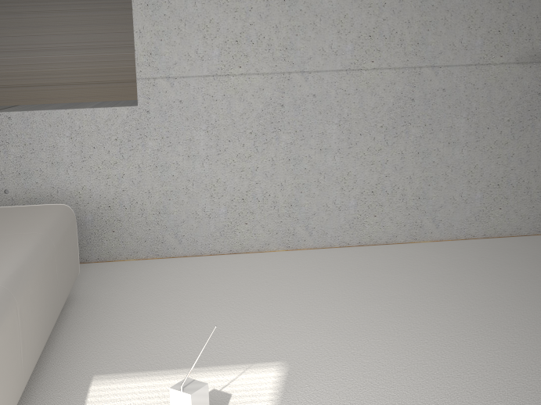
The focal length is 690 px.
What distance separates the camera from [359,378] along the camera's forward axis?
2.83 metres

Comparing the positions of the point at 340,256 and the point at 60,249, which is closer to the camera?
the point at 60,249

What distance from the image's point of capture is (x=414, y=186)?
15.5 ft

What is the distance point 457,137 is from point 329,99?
92cm

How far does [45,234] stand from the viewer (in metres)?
3.19

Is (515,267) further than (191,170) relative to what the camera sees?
No

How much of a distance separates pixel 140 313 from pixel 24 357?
1.09 meters

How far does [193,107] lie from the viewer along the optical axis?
443 centimetres

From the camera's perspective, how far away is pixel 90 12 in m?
8.08

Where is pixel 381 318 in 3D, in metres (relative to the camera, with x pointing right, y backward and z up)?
(0.54, -3.44, -0.56)

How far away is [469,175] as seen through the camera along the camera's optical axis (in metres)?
4.77

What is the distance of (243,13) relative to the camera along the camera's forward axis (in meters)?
4.35

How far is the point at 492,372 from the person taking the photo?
285 cm

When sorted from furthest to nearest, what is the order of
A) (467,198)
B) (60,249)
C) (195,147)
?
(467,198) > (195,147) > (60,249)

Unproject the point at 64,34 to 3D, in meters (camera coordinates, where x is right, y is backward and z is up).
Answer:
(-2.47, -8.09, 2.02)

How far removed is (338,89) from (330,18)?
46 centimetres

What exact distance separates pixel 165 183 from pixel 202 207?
0.96ft

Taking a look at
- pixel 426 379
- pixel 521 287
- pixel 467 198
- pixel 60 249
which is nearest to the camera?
pixel 426 379

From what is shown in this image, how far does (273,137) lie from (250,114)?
220 millimetres

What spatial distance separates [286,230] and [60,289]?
1.78m

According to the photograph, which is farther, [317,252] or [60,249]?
[317,252]

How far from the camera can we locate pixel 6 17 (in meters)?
7.96

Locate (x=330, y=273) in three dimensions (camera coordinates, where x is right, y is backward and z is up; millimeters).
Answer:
(355, -4175, -417)
